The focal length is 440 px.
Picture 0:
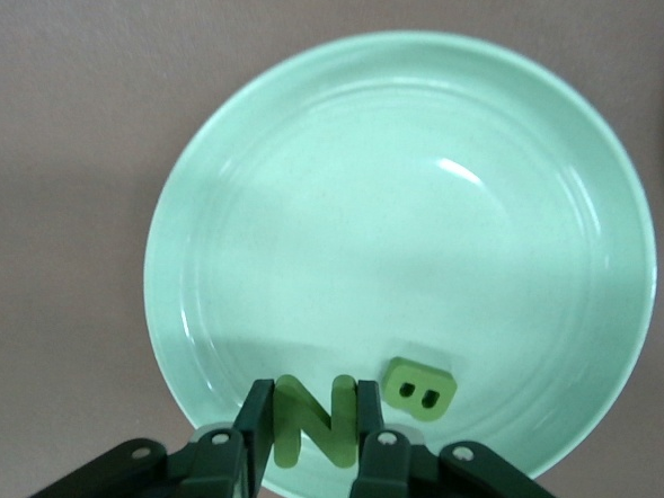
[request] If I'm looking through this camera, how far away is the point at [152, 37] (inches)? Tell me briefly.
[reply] That's 6.9 in.
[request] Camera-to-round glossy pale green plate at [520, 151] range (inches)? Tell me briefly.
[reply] It's 6.8 in away.
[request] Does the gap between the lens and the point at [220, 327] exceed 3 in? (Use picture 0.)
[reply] Yes.
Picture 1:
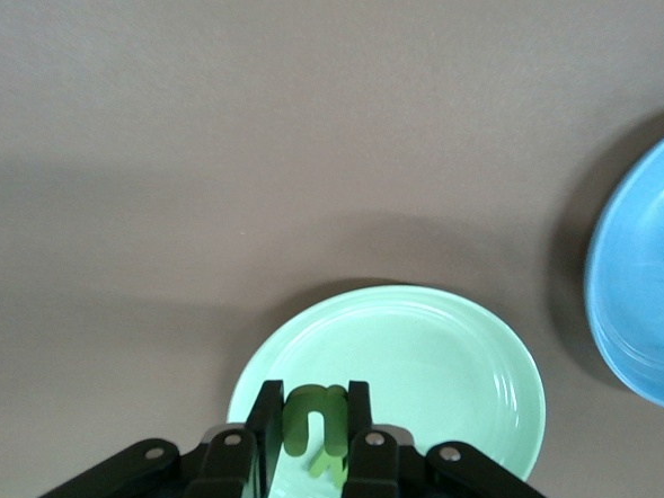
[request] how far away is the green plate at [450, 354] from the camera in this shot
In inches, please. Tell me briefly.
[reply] 10.9 in or so.
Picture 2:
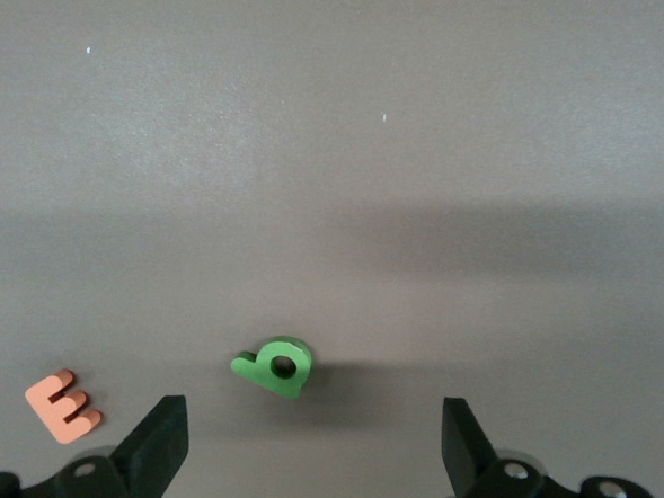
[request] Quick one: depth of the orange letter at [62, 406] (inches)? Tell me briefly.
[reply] About 8.0 in from the camera.
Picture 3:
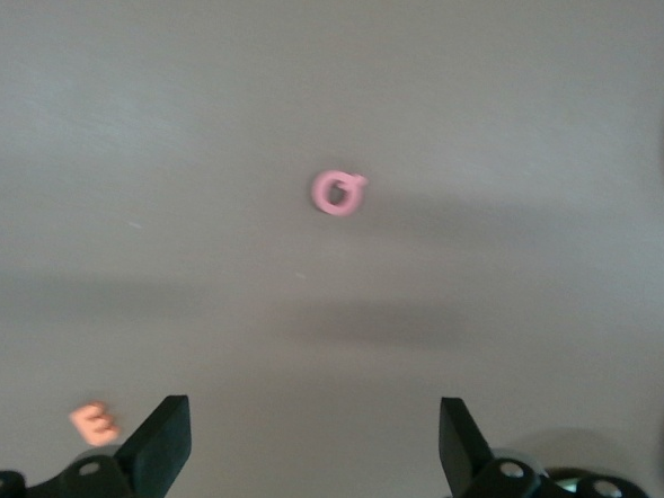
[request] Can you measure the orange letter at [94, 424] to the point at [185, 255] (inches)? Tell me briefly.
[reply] Looks like 6.0 in.
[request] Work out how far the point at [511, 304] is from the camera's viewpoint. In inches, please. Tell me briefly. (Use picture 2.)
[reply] Looks like 7.4 in.
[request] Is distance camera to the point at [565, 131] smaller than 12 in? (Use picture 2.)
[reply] Yes.
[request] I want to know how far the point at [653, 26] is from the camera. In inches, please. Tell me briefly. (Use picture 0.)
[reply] That's 6.7 in.
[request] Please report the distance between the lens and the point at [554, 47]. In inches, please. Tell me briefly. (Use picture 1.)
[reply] That's 9.5 in.
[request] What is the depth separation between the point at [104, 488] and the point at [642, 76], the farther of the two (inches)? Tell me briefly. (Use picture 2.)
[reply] Roughly 2.9 in farther from the camera.
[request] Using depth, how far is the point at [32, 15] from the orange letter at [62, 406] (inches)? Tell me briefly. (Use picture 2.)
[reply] 6.7 in
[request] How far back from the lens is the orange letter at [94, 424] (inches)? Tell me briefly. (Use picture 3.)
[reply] Roughly 13.3 in.
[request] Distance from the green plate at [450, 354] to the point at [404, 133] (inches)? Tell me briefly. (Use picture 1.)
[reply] About 5.6 in.
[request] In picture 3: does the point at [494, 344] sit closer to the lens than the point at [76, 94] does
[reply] No.
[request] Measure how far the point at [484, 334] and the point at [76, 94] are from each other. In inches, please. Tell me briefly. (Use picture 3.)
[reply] Straight line: 14.0 in.
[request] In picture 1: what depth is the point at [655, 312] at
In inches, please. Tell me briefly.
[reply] I'd say 11.0 in.
